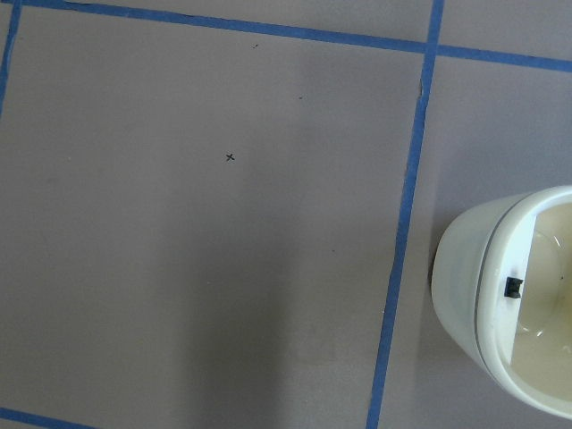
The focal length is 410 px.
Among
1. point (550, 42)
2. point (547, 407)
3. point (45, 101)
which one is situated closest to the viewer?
point (547, 407)

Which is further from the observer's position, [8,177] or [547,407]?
[8,177]

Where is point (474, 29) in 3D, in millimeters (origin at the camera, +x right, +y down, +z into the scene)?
(170, -168, 375)

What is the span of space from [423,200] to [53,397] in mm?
394

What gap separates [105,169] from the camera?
1.295 feet

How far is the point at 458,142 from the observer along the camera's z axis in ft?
1.224

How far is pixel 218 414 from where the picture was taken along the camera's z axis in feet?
1.251

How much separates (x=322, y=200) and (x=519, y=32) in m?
0.234

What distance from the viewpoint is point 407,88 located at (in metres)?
0.377

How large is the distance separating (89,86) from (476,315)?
38.6cm

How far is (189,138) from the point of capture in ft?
1.280

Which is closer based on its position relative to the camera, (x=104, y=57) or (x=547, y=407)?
(x=547, y=407)

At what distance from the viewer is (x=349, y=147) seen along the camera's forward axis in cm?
38.0

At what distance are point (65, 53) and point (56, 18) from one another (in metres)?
0.037

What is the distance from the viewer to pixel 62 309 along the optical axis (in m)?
0.394

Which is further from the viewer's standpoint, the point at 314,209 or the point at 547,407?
the point at 314,209

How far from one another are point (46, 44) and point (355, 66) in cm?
30.0

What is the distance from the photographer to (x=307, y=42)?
38.5 cm

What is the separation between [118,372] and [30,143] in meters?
0.236

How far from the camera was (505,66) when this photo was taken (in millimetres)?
372

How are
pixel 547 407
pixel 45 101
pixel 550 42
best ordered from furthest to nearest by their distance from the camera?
pixel 45 101, pixel 550 42, pixel 547 407

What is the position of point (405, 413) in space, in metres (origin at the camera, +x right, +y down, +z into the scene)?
(0.106, 0.180, 0.370)

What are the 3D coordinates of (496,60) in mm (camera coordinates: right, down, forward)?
(189, -138, 373)
